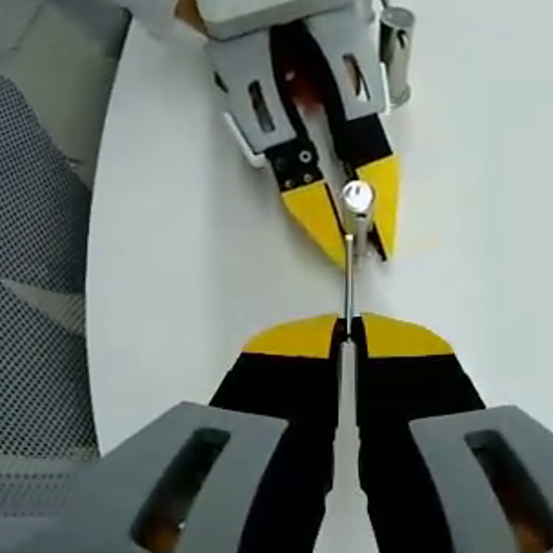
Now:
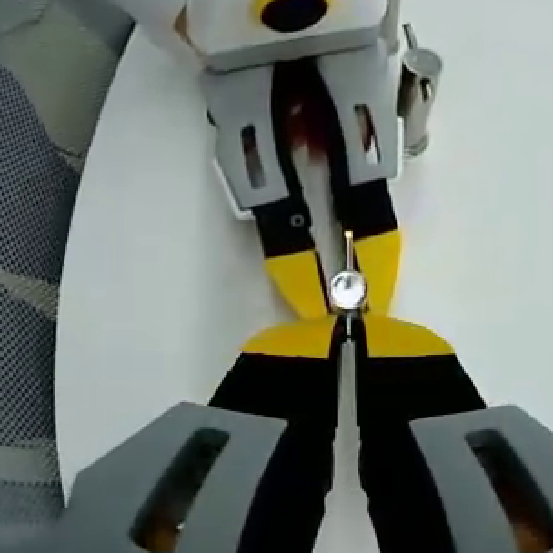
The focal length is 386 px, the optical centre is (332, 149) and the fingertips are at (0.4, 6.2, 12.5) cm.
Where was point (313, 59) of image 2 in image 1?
[304, 20]
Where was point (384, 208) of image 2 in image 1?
[379, 137]
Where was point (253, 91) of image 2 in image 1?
[255, 52]
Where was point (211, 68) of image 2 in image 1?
[217, 37]
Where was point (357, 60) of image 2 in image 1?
[341, 18]
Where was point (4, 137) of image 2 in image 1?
[14, 146]
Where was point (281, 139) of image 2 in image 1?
[283, 91]
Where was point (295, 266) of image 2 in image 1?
[308, 197]
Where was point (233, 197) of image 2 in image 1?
[246, 143]
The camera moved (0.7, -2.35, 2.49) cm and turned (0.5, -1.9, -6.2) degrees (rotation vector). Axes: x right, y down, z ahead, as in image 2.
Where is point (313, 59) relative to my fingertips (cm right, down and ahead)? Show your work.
Same point in image 1: (304, 20)
Lens distortion: too large to triangulate
Estimated depth ≈ 16.1 cm
Right of the camera = (x - centre x) · depth / focal length = (313 - 332) · 16.1 / 386 = -0.8 cm
Down from the camera = (y - centre y) · depth / focal length = (59 - 149) · 16.1 / 386 = -3.8 cm
From the fingertips = (right, down, depth) - fingertips = (-0.8, -3.8, 16.1) - (0.4, 6.2, 12.5) = (-1.2, -10.0, 3.6) cm
If I closed now, would that point be between the fingertips? no
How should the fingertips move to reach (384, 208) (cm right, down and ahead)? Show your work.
Same point in image 1: (379, 137)
Lens distortion: small
Corrected for the turn = (379, 137) rotated by (-0.5, 1.9, 6.2) degrees = (393, 146)
Disparity in y = 146 - 208 = -62 px
Pixels from centre = 146 - 149 = -3 px
Depth = (focal length · move down - pixels from centre · move ahead) / disparity = (386 · (-2.35) - (-3) · 2.49) / (-62) = (-907.1 - (-7.47)) / (-62) = -899.63 / (-62) = 14.5 cm
Right of the camera = (x - centre x) · depth / focal length = (384 - 332) · 14.5 / 386 = 2.0 cm
Down from the camera = (y - centre y) · depth / focal length = (208 - 149) · 14.5 / 386 = 2.2 cm
From the fingertips = (right, down, depth) - fingertips = (2.0, 2.2, 14.5) - (0.4, 6.2, 12.5) = (1.6, -4.0, 2.0) cm
If I closed now, would that point be between the fingertips? no
